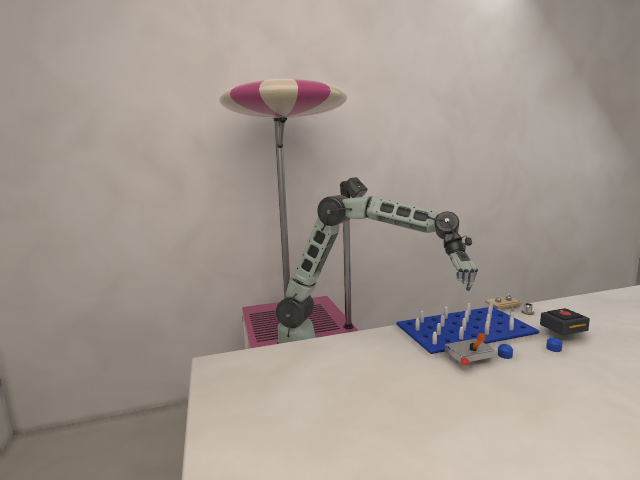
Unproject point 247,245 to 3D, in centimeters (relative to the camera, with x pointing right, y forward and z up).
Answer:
(-43.4, 229.6, -3.3)

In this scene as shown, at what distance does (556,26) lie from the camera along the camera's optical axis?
8.515ft

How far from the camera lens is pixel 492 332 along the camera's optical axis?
153.3cm

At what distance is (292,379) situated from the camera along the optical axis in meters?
1.287

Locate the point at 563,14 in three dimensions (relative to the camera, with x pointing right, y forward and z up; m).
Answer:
(1.646, 2.593, 1.525)

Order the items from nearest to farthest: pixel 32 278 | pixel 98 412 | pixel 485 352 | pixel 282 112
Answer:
1. pixel 485 352
2. pixel 282 112
3. pixel 32 278
4. pixel 98 412

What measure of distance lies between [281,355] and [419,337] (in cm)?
54.4

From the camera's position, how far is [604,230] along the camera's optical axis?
3.065m

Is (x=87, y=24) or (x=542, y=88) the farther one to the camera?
(x=542, y=88)

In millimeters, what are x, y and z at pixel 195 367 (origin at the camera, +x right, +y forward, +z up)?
(-450, 1385, -460)

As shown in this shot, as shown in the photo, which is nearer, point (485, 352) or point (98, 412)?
point (485, 352)

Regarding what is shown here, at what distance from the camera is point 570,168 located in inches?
112.37

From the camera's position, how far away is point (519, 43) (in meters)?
2.543

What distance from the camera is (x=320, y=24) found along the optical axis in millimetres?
2174

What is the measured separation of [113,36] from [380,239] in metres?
1.858

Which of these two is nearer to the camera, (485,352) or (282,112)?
(485,352)

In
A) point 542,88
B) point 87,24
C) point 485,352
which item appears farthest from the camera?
point 542,88

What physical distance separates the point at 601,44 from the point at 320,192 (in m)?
2.305

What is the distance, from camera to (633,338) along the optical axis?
4.858 ft

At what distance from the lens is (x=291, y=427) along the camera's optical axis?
1056mm

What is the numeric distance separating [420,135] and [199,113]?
1.359m

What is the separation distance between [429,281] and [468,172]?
0.796 metres

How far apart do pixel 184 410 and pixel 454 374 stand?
67.42 inches
